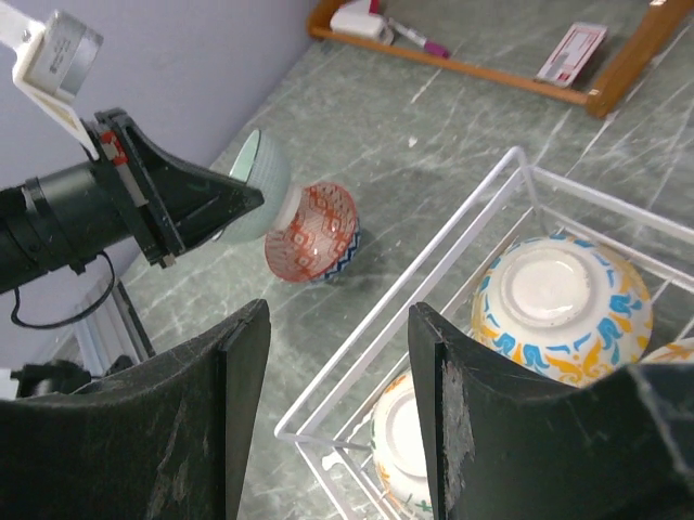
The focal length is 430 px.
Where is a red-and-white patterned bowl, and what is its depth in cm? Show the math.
Position in the image: (309, 251)
Opposite edges: (283, 278), (350, 196)
Span in the image = sqrt((350 - 283)^2 + (278 - 196)^2) = 106 px
True span: about 11.9 cm
Depth = focal length * true span / span in the image = 430 * 11.9 / 106 = 48.3 cm
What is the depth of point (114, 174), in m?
0.255
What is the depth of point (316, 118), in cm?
62.8
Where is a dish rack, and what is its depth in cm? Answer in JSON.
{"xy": [350, 482], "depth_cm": 38.3}
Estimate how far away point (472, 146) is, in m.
0.468
